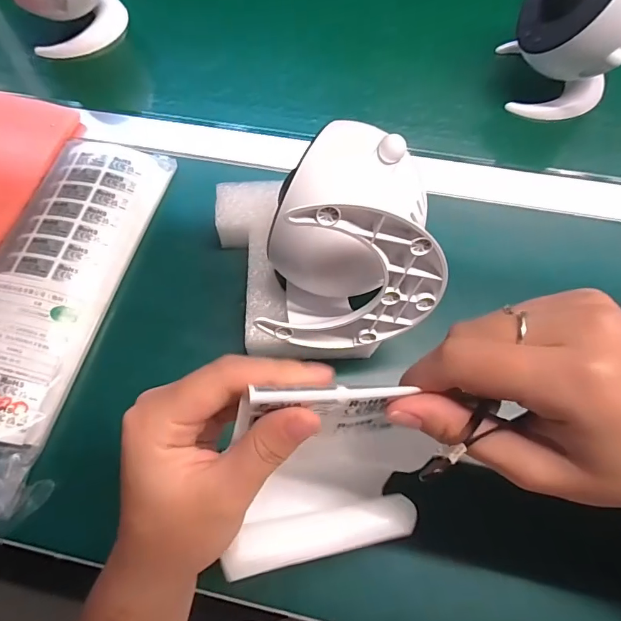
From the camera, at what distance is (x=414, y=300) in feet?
0.868

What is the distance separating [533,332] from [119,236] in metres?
0.333

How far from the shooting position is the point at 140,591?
187mm

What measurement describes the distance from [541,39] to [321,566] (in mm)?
480

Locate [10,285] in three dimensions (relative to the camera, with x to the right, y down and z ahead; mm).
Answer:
(-240, -20, 336)

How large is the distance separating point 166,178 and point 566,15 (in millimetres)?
384

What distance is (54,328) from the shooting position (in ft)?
1.079

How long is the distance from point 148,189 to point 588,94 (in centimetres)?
45.2

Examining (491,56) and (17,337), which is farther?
(491,56)

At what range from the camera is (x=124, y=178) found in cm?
38.2

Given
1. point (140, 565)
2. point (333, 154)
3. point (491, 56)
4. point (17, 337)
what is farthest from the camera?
point (491, 56)

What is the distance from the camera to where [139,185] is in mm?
387

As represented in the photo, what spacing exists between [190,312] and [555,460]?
308 mm

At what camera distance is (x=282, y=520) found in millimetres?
236

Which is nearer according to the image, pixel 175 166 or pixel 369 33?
pixel 175 166

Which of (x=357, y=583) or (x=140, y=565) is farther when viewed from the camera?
(x=357, y=583)

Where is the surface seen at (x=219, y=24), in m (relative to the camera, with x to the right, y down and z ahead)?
(-0.119, -0.371, 0.547)

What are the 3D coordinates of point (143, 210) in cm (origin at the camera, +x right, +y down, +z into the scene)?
(-15.3, -9.1, 38.5)

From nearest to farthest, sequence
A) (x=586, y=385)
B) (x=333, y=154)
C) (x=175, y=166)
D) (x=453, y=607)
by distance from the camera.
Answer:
(x=586, y=385), (x=333, y=154), (x=453, y=607), (x=175, y=166)

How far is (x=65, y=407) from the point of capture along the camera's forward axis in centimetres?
33.1

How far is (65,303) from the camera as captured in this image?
1.106 feet

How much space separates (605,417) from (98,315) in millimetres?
346

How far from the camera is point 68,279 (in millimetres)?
343
